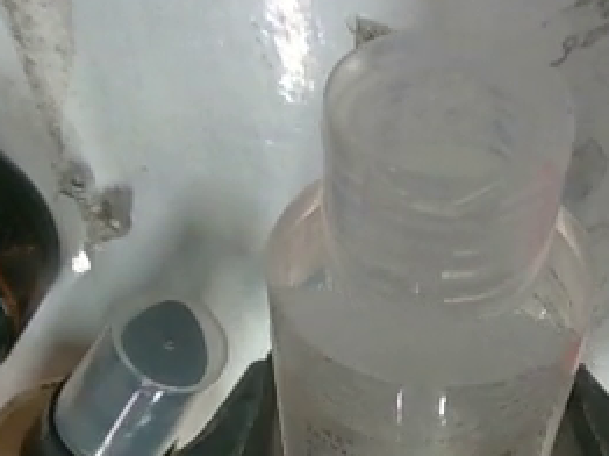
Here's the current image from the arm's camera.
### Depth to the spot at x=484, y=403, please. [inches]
approx. 4 inches

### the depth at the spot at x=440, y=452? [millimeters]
approx. 115 millimeters

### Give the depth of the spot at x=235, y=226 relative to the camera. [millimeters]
approx. 152 millimeters

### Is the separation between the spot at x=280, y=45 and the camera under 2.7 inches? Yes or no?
no

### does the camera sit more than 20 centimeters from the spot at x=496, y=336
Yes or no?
no

